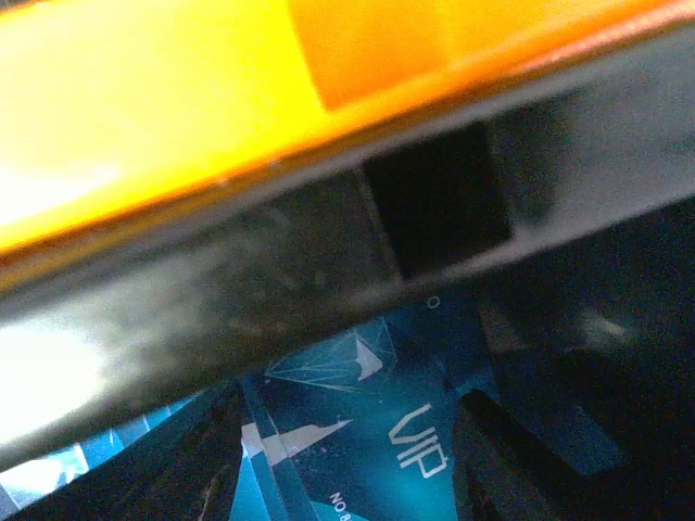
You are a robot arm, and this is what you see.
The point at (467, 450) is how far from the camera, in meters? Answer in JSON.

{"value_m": 0.084}

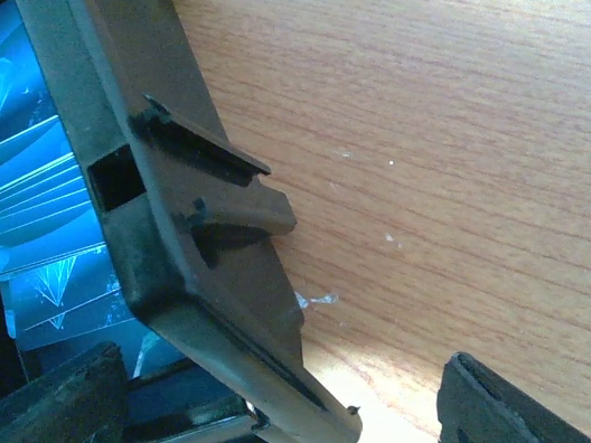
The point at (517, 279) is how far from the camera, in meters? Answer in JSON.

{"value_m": 0.114}

